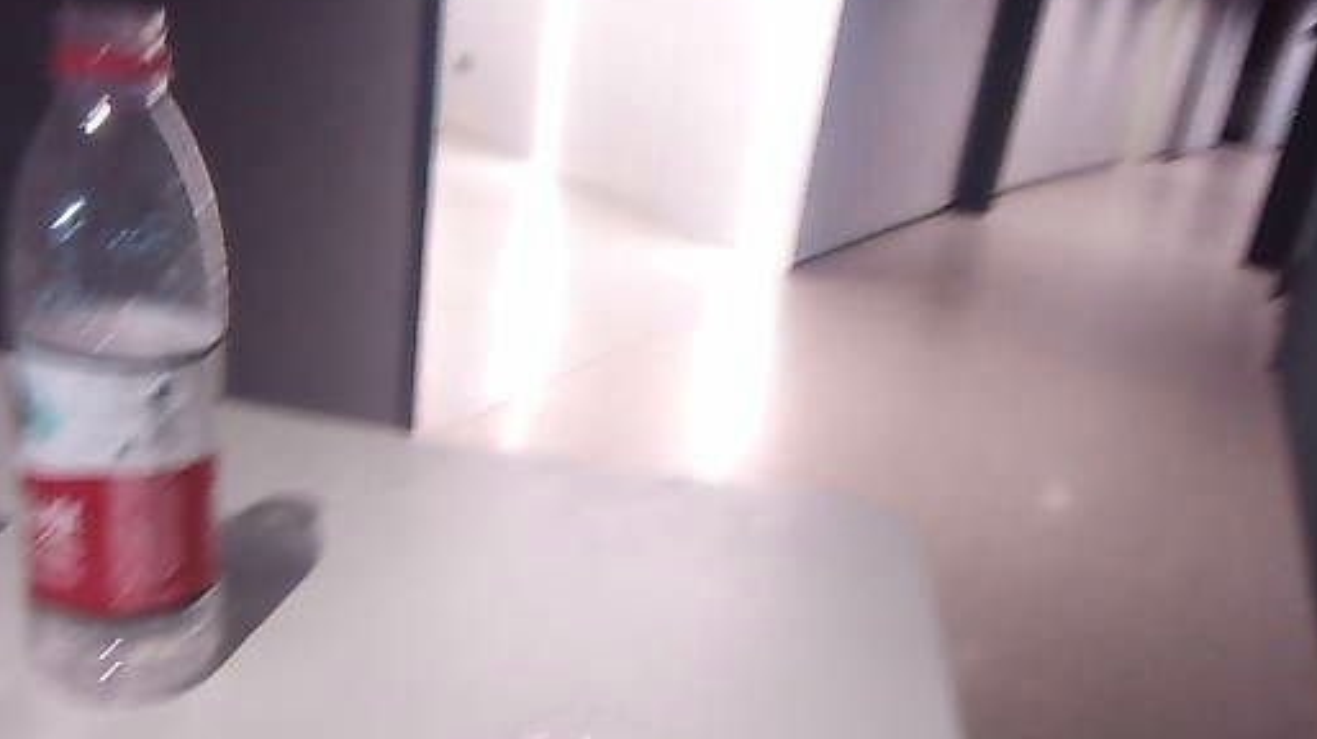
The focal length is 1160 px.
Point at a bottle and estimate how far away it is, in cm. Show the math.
Position in the image: (116, 263)
Edge pixels: (116, 6), (116, 699)
Size in the image = 699 − 6 = 693 px
Actual size ≈ 22.9 cm
Depth = focal length × actual size ÷ size in the image = 1160 × 22.9 ÷ 693 = 38.3 cm
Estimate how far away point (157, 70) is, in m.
0.360
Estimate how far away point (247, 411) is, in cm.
70.7
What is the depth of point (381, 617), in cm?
49.6
